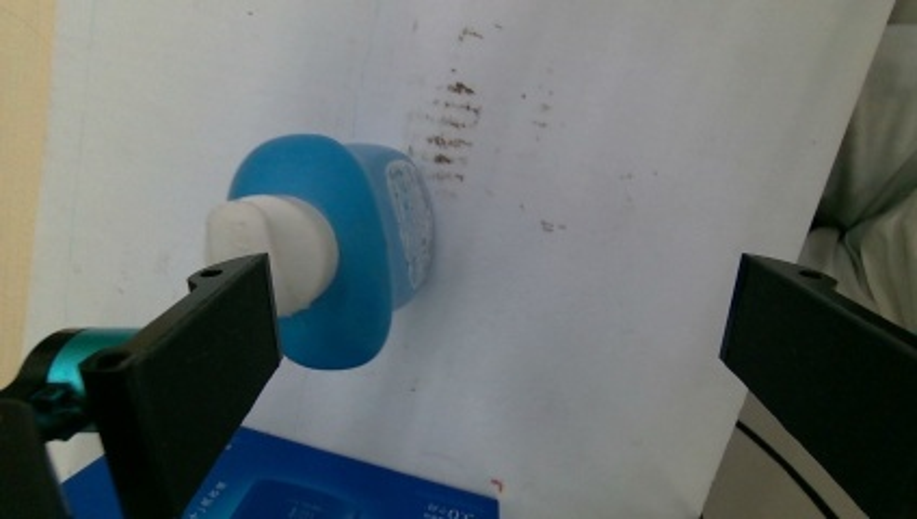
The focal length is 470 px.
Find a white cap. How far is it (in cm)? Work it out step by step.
Pixel: (258, 223)
Opposite edges: (221, 206), (327, 283)
Span in the image = √((327 - 221)² + (283 - 206)²) = 131 px
Actual span ≈ 3.3 cm
Distance = focal length · actual span / span in the image = 470 · 3.3 / 131 = 11.8 cm
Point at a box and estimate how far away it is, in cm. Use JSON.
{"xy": [275, 478], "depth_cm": 30.0}
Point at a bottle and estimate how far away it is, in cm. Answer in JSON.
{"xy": [329, 208], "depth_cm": 14.1}
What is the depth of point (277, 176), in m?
0.144
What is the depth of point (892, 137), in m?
0.395
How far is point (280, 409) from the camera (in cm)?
33.4
